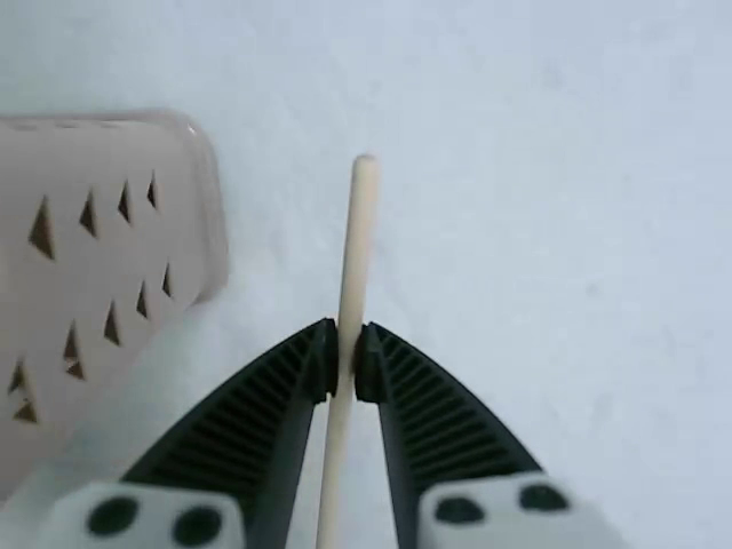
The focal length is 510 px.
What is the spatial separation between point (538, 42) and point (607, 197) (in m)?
0.058

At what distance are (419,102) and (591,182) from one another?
66 mm

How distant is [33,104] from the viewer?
185mm

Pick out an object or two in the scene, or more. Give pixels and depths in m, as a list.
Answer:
- held chopstick [357,228]: 0.133 m
- basket [103,264]: 0.119 m

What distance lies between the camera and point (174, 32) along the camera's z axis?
6.81 inches

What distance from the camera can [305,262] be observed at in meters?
0.197

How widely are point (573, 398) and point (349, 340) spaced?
0.377ft

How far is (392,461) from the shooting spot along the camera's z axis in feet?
0.311

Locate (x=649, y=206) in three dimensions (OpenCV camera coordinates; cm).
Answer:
(9.6, -2.4, 18.2)

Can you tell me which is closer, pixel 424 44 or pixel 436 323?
pixel 424 44

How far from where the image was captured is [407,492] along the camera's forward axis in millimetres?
83

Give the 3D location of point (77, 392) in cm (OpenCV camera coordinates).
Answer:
(-6.3, 2.5, 10.9)

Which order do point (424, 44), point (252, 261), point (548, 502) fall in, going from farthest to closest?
point (252, 261)
point (424, 44)
point (548, 502)

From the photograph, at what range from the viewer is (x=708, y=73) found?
0.167 meters

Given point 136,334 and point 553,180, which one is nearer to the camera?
point 136,334

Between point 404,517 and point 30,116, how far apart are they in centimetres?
19.2

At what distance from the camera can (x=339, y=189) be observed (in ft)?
0.614

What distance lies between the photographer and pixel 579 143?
0.579 ft
